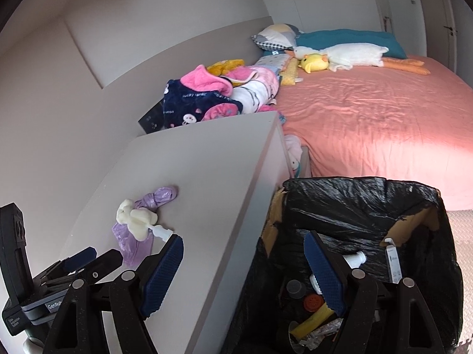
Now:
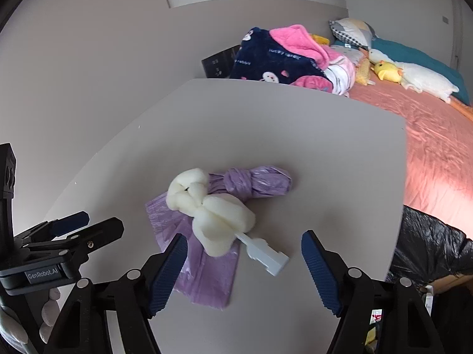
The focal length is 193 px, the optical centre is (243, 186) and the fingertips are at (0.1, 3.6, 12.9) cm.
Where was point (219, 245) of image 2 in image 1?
[141, 233]
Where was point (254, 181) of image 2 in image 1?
[155, 197]
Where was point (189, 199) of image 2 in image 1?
[123, 214]
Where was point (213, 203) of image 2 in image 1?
[132, 213]
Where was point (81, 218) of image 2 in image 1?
[89, 253]
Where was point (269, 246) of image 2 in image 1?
[163, 227]
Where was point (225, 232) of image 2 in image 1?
[141, 226]
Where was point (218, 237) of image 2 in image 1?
[138, 229]
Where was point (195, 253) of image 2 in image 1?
[132, 241]
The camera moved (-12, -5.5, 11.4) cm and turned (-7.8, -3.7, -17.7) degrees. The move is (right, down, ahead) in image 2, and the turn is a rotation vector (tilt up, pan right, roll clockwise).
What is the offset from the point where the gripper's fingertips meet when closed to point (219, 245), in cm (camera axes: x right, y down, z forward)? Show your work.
Same point in image 1: (141, 233)
Lens distortion: large, but it has little effect on this depth
With the camera's turn undone = (141, 233) rotated by (7.8, 3.7, 17.7) degrees = (152, 176)
Parallax in y = 176 − 245 = -69 px
Pixels from centre = 176 − 186 = -10 px
Depth = (focal length × move down − pixels from centre × move ahead) / parallax = (193 × (-5.5) − (-10) × 11.4) / (-69) = (-1061.5 − (-114)) / (-69) = -947.5 / (-69) = 13.7 cm
Right of the camera ≈ -1.8 cm
Down from the camera ≈ 4.4 cm
From the fingertips = (right, down, depth) − fingertips = (-1.8, 4.4, 13.7) − (0.1, 3.6, 12.9) = (-1.9, 0.8, 0.8) cm
Is that point where the fingertips would close? maybe
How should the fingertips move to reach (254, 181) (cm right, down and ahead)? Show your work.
Same point in image 1: (155, 197)
Lens distortion: too large to triangulate
Estimated depth ≈ 16.6 cm
Right of the camera = (x − centre x) × depth / focal length = (254 − 243) × 16.6 / 193 = 0.9 cm
Down from the camera = (y − centre y) × depth / focal length = (181 − 186) × 16.6 / 193 = -0.4 cm
From the fingertips = (right, down, depth) − fingertips = (0.9, -0.4, 16.6) − (0.1, 3.6, 12.9) = (0.8, -4.0, 3.7) cm
Is that point where the fingertips would close? no
